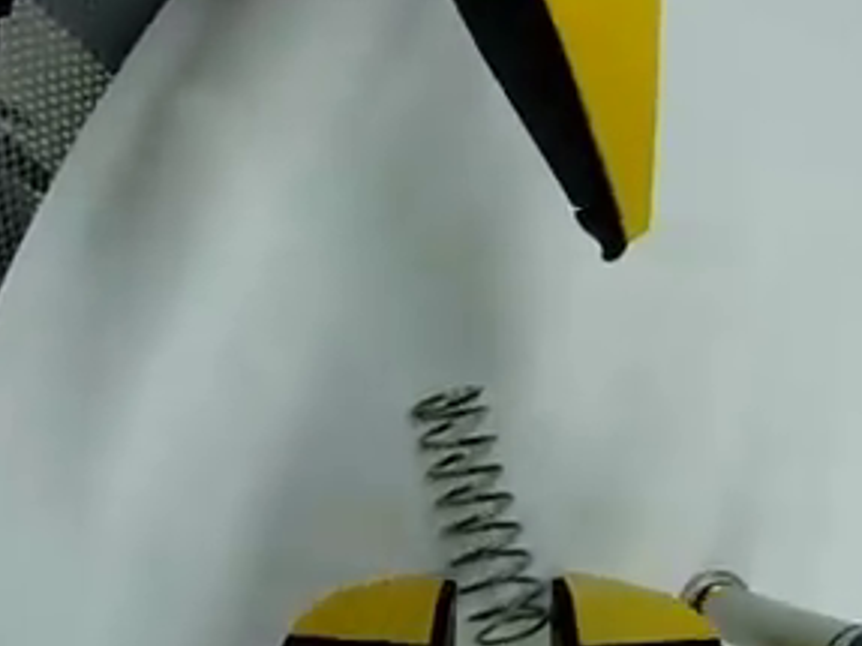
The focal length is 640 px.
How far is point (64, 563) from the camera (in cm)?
11.9
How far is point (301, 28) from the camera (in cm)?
16.1
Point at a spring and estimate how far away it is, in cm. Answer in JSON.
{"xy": [506, 602], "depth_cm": 12.3}
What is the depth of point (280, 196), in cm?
14.6
